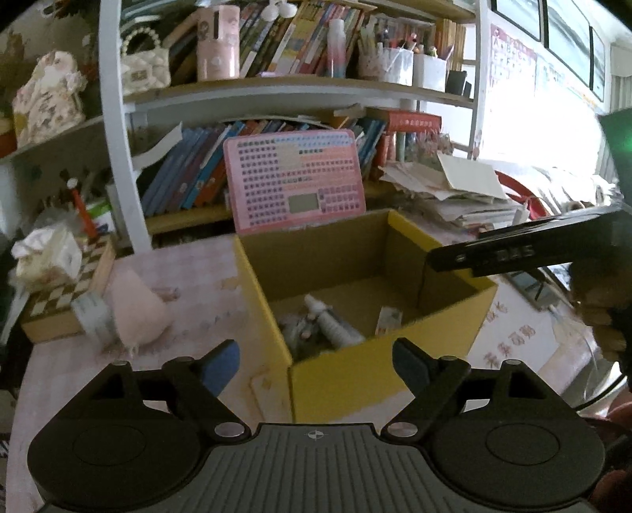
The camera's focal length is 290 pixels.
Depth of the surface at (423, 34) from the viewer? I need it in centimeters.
60.7
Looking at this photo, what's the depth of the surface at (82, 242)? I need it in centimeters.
47.4
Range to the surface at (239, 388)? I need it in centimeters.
30.8
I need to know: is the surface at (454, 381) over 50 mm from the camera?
Yes.
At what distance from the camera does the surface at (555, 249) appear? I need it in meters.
0.119
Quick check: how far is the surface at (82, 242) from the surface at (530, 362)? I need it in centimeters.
83.1
